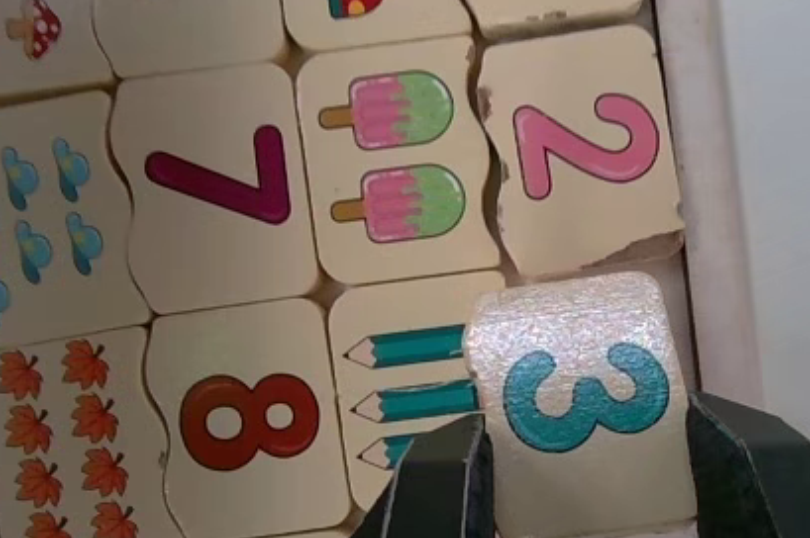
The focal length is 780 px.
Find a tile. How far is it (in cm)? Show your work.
Position in the image: (573, 109)
Edge pixels: (561, 37), (597, 264)
Size in pixels = √((597 − 561)² + (264 − 37)²) = 230 px
Real size ≈ 3.5 cm
Distance from the camera = focal length × real size ÷ size in pixels = 780 × 3.5 ÷ 230 = 11.9 cm
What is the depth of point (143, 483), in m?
0.120
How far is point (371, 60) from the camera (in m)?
0.119
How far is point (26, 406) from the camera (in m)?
0.120
